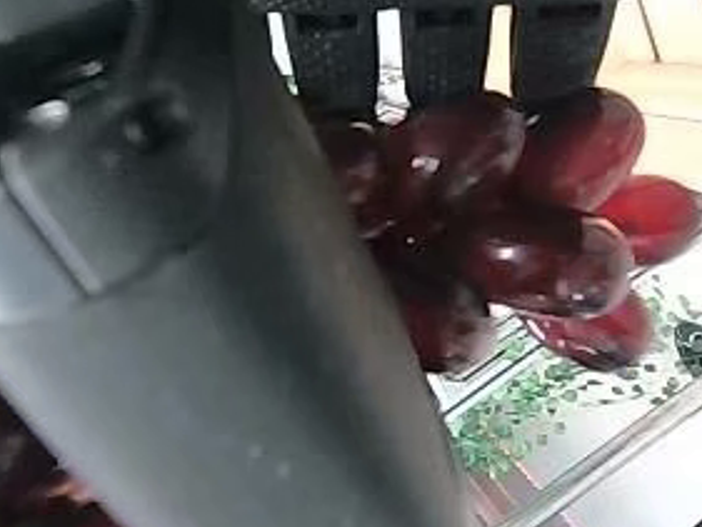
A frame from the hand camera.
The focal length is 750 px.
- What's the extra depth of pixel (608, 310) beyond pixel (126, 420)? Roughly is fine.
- roughly 51 millimeters
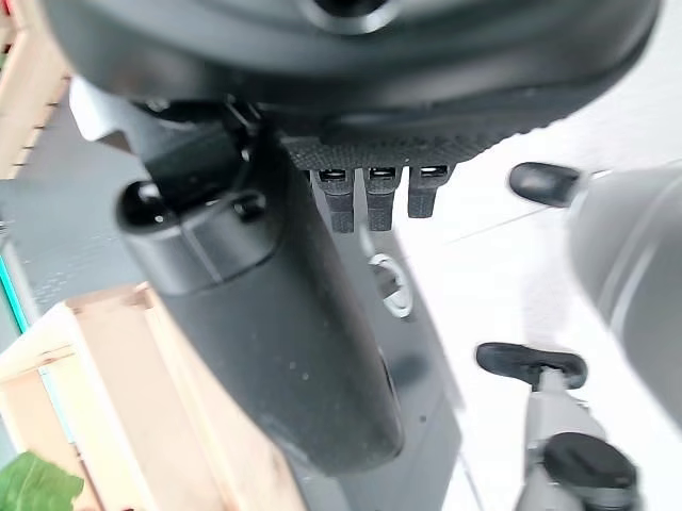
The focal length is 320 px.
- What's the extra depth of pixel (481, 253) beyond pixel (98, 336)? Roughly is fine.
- roughly 326 millimeters
